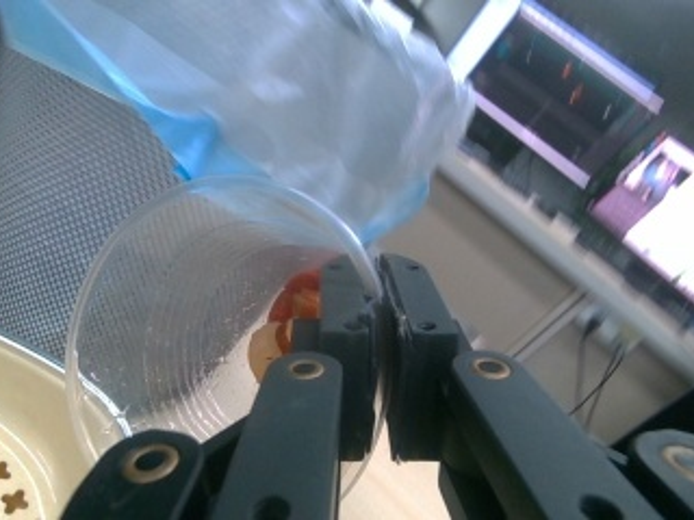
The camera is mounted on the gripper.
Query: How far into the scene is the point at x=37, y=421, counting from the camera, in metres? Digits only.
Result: 0.150
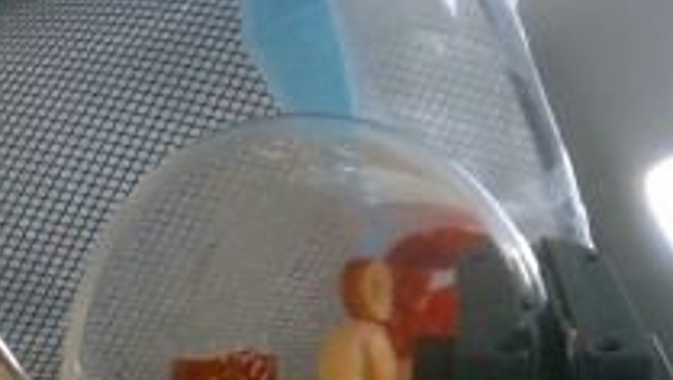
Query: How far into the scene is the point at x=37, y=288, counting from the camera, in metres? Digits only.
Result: 0.227
